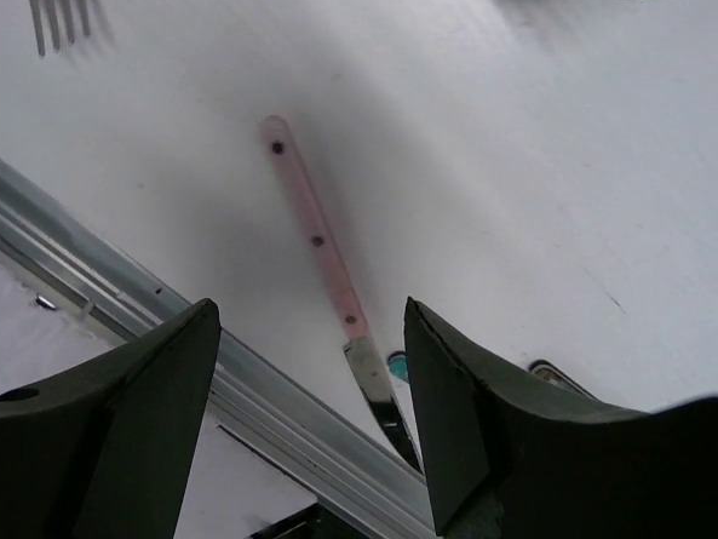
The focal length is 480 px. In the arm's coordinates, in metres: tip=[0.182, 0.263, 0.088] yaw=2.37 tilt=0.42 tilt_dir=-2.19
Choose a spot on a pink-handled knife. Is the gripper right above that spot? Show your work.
Pink-handled knife: pixel (312, 236)
Where the gripper would land: (329, 215)
Error right in the image ≈ -0.007 m
Error up in the image ≈ -0.011 m
Image right, in the arm's axes = (cos(yaw), sin(yaw)) = (cos(2.37), sin(2.37)) = (-0.717, 0.697)
Image up, in the arm's axes = (-sin(yaw), cos(yaw)) = (-0.697, -0.717)
Move = error right × image right + error up × image up = -0.007 × (-0.717, 0.697) + (-0.011) × (-0.697, -0.717) = (0.013, 0.003) m
New position = tip + move = (0.182, 0.263) + (0.013, 0.003) = (0.195, 0.266) m
Length of the move = √(0.013² + 0.003²) = 0.013 m
Lined up (within 0.02 m)? 0.013 < 0.02, so yes
